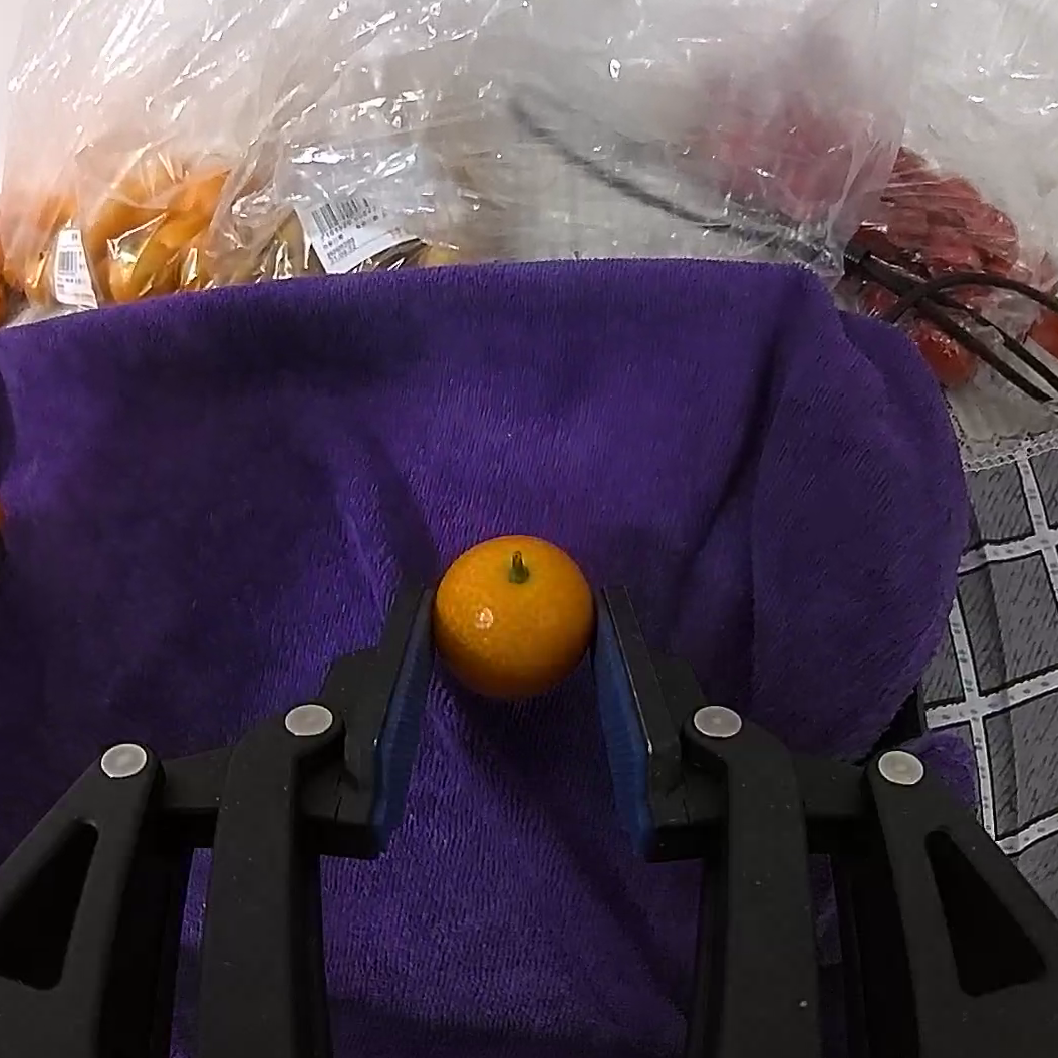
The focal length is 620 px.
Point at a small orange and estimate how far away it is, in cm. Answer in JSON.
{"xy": [514, 608], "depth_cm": 10.4}
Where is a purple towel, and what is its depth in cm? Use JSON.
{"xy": [225, 477], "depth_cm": 17.4}
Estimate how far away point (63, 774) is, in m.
0.123
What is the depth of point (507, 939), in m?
0.098
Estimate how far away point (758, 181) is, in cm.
15.5
